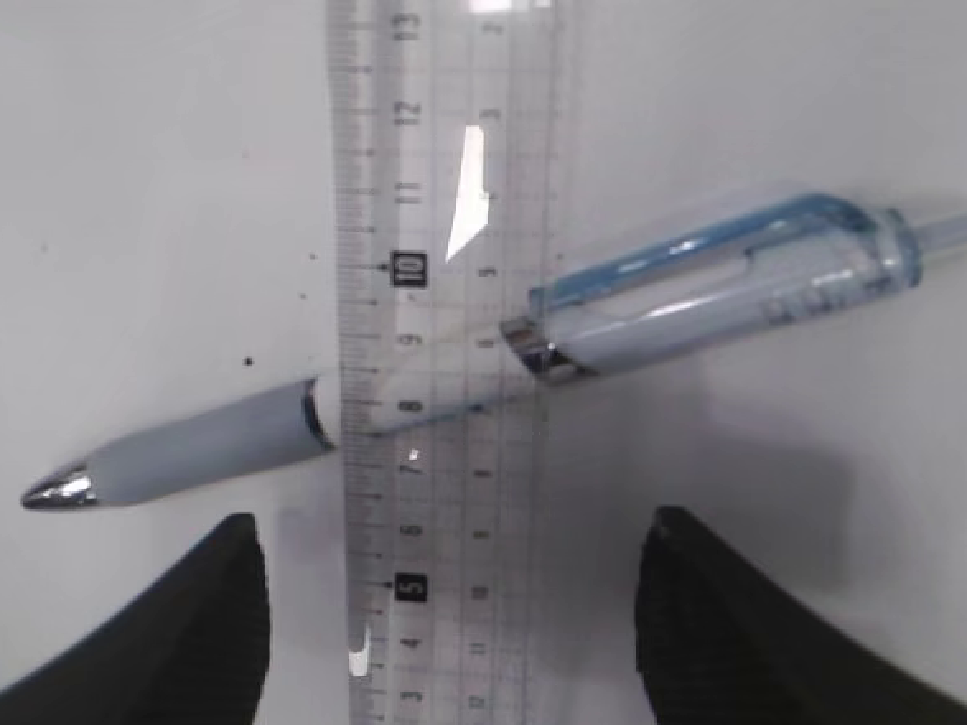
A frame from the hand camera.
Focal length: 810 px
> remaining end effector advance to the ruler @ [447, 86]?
24 millimeters along the approach axis.
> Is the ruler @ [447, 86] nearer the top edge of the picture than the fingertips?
Yes.
